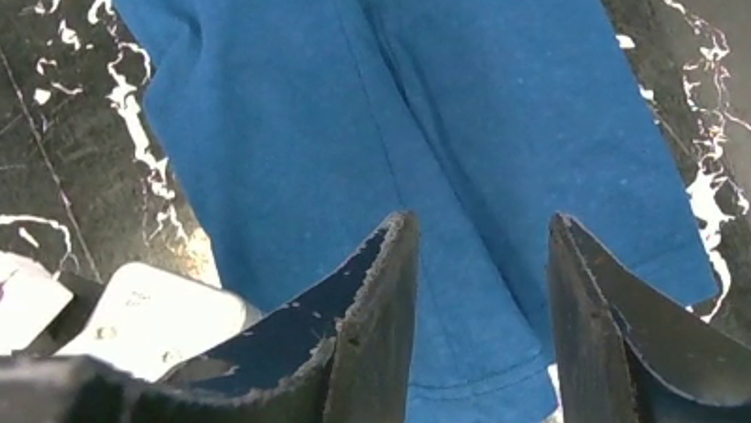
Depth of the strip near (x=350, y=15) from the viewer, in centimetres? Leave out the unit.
32.1
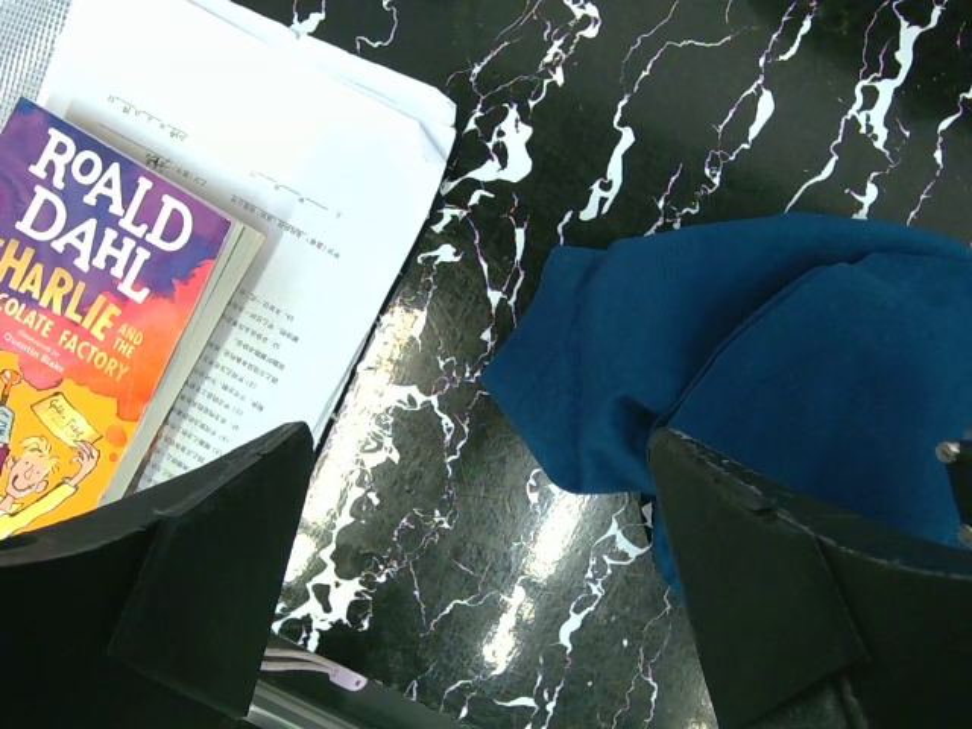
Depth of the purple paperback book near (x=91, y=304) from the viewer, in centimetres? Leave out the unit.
28.0
